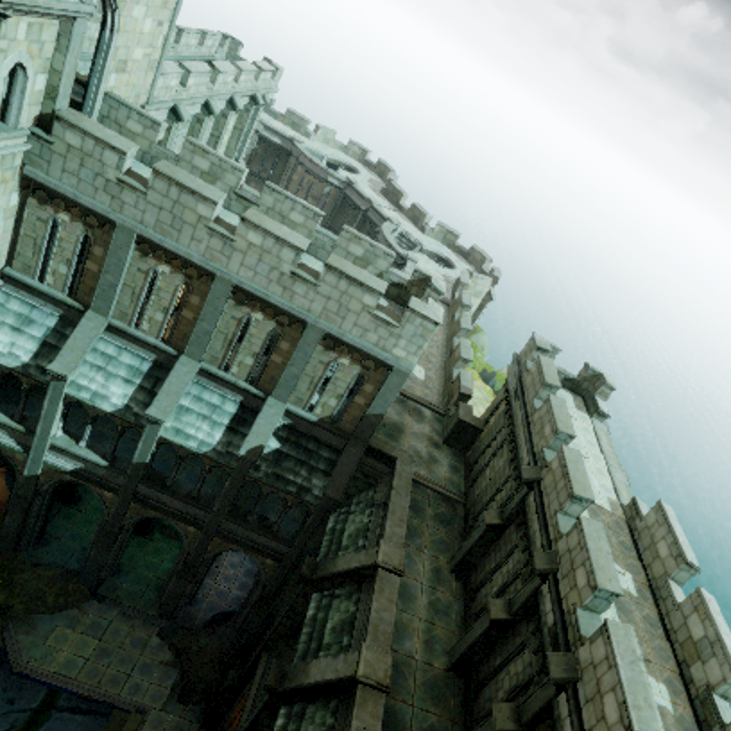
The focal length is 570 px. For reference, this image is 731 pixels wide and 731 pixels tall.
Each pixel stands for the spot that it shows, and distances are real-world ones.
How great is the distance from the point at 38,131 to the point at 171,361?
769 centimetres

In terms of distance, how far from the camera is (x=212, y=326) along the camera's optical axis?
65.1 feet

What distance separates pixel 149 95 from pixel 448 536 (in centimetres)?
2003

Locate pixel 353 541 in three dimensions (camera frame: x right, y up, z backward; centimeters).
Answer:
(-26, -582, -1913)

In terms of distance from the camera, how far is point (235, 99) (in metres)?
31.0

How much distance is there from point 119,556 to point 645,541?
65.6 ft

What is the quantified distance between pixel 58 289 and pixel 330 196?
34158 mm

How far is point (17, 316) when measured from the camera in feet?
67.1

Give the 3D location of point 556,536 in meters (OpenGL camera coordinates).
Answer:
(5.02, -4.46, -14.38)

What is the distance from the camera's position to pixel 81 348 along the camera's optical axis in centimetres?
2005

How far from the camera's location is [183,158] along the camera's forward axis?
68.6 ft

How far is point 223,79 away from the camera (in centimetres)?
2925

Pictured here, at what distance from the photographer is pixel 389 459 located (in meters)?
21.6

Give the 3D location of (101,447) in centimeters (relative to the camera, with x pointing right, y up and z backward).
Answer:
(-931, -294, -2222)

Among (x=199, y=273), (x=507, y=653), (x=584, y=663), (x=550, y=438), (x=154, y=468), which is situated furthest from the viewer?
(x=154, y=468)

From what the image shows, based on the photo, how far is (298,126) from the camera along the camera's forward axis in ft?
181

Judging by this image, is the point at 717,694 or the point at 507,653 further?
the point at 507,653

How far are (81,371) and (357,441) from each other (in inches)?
371

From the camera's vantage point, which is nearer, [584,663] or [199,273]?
[584,663]

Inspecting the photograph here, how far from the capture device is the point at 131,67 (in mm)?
21050

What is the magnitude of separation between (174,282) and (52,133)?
512 centimetres

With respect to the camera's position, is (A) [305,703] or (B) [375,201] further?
(B) [375,201]

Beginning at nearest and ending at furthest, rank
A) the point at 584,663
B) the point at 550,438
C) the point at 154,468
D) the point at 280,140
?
the point at 584,663 → the point at 550,438 → the point at 154,468 → the point at 280,140
